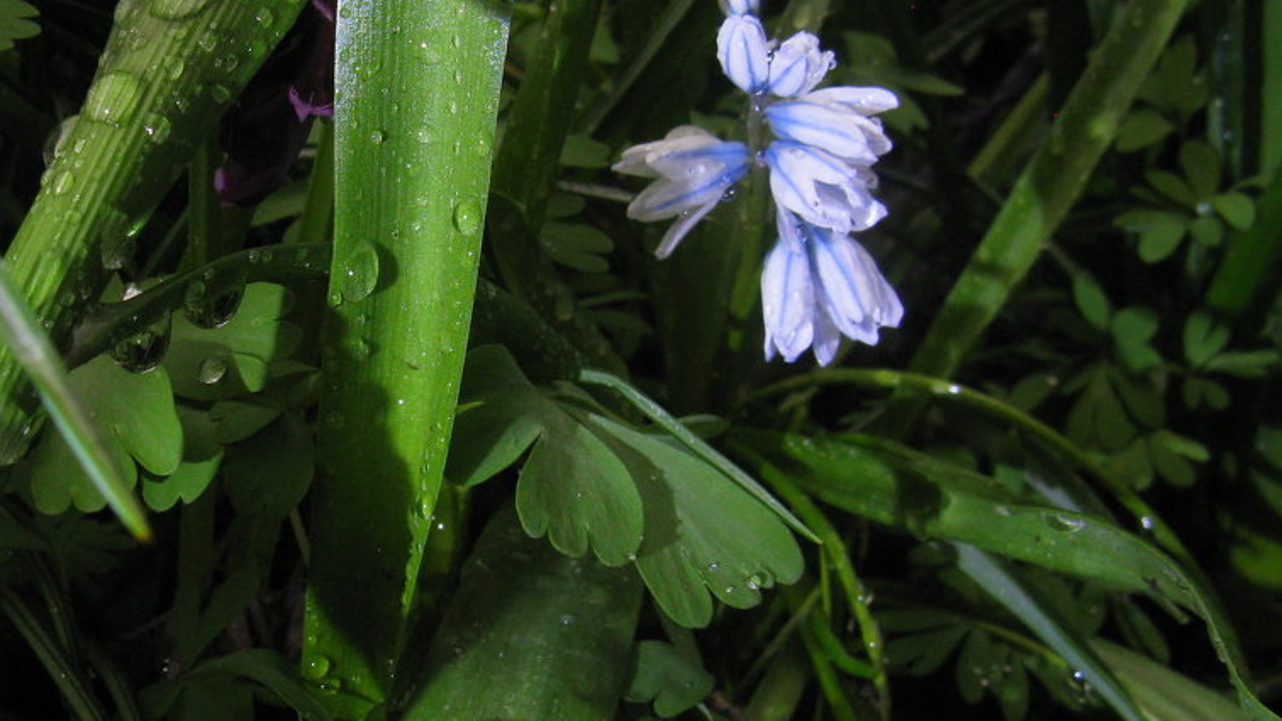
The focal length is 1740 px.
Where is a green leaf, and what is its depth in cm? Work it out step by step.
Pixel: (701, 530)
Edges: (596, 413), (758, 601)
Size in pixels = sqrt((758 - 596)^2 + (601 - 413)^2) = 248 px
True size: about 2.6 cm
Depth = focal length * true size / size in pixels = 1740 * 2.6 / 248 = 18.2 cm
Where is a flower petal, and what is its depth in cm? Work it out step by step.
Pixel: (787, 296)
Edges: (785, 221), (787, 360)
Size in pixels = sqrt((787 - 785)^2 + (360 - 221)^2) = 139 px
True size: about 1.5 cm
Depth = focal length * true size / size in pixels = 1740 * 1.5 / 139 = 18.8 cm
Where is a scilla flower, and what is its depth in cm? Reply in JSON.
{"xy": [796, 172], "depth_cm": 18.4}
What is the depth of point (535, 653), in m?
0.183
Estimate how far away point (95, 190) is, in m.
0.147
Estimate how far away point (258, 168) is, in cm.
19.6
